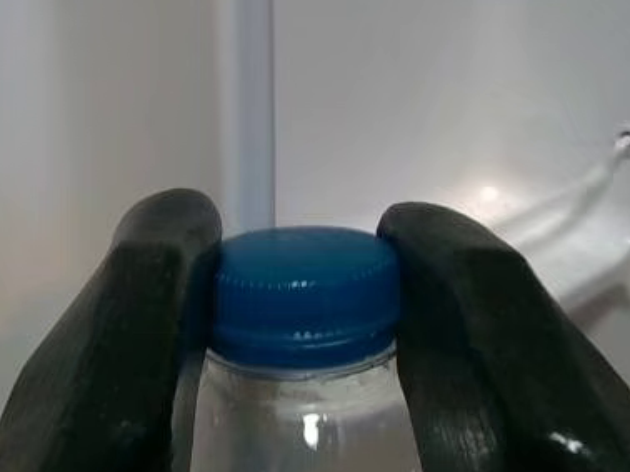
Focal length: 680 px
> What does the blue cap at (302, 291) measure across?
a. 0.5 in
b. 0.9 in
b
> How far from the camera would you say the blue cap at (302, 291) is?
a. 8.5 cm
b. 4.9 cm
a
